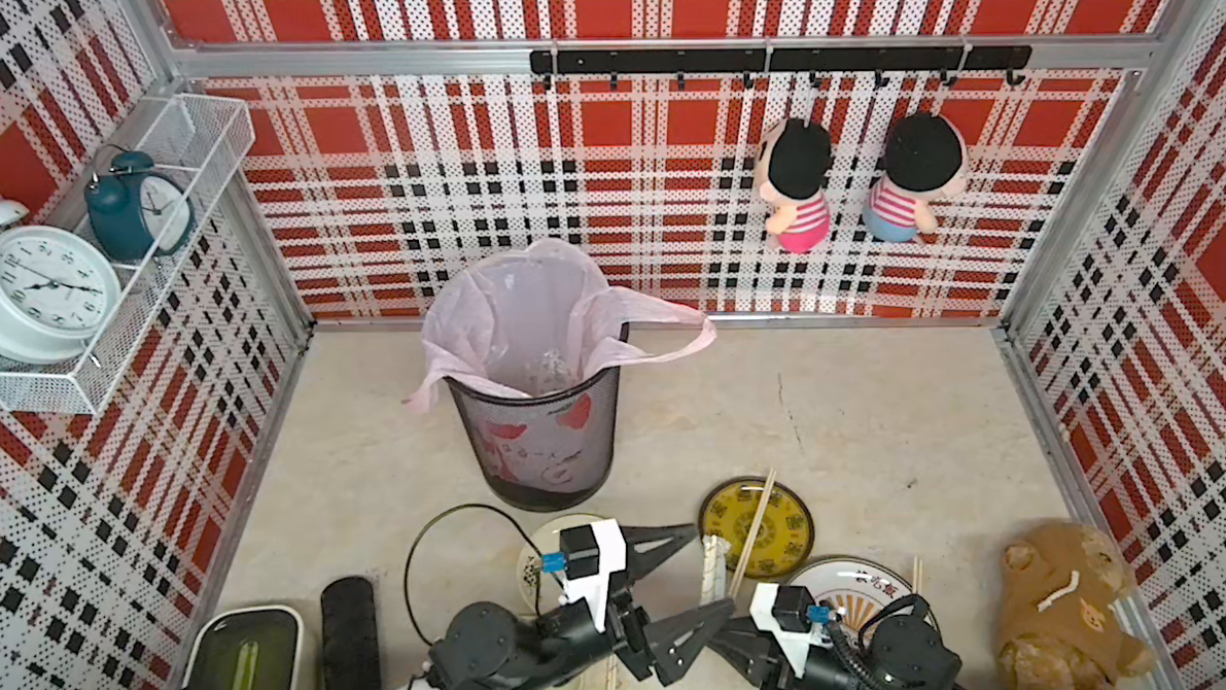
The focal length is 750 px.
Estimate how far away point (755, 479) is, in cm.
103.0
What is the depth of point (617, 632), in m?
0.608
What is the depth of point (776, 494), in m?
1.013
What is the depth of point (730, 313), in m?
1.287
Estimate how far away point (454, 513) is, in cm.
55.7
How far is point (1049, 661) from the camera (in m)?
0.780
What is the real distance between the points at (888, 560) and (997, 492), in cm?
20.7
